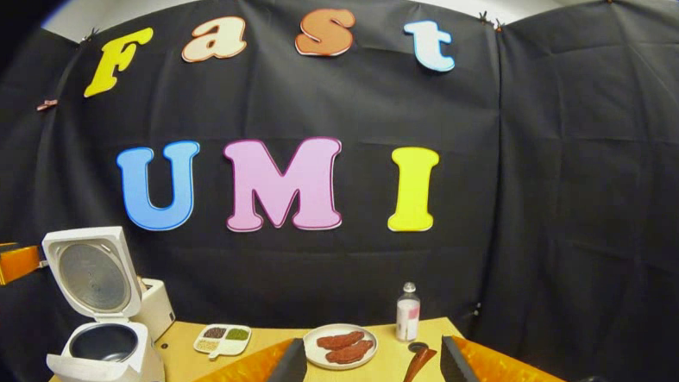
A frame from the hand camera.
I want to know how far the point at (x=401, y=71) is from the camera.
86.5 cm.
I want to know how far the point at (x=551, y=335) is from the camera.
57.6 cm.
I want to know how far the point at (x=238, y=92) is from the camera.
79.3 cm.
